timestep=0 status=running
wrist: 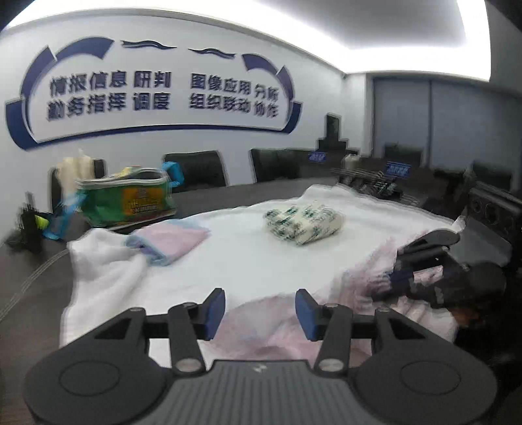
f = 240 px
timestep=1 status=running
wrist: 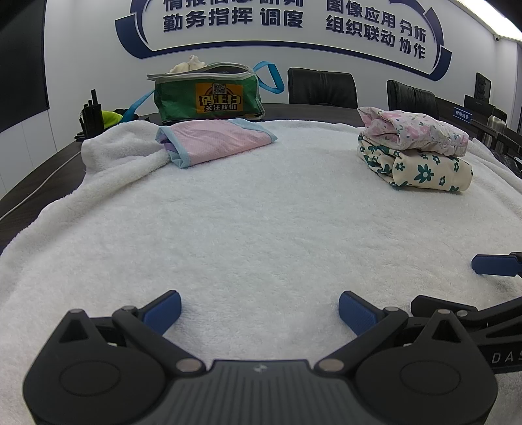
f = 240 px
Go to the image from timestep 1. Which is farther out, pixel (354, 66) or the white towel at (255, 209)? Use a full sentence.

Seen from the camera, of pixel (354, 66) and the white towel at (255, 209) the further one is pixel (354, 66).

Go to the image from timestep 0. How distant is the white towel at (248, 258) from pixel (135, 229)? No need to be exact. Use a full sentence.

The direct distance between pixel (135, 229) and the white towel at (248, 258) works out to 36 cm.

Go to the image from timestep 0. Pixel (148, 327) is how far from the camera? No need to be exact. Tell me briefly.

Pixel (148, 327) sits 9 cm from the camera.

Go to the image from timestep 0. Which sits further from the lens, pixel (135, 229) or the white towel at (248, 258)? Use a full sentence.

Comparing how far the white towel at (248, 258) and pixel (135, 229) are from the camera, the farther is pixel (135, 229).

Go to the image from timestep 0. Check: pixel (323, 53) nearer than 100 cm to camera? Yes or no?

No.

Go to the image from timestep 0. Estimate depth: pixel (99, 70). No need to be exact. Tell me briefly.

The distance from the camera to pixel (99, 70) is 159 cm.

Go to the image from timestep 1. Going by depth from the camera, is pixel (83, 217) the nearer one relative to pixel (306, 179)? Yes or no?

Yes.

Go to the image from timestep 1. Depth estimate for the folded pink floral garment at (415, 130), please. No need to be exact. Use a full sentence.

In camera coordinates, the folded pink floral garment at (415, 130) has a depth of 24 cm.

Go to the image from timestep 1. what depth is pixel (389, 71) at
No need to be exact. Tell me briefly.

The distance from the camera to pixel (389, 71) is 200 cm.

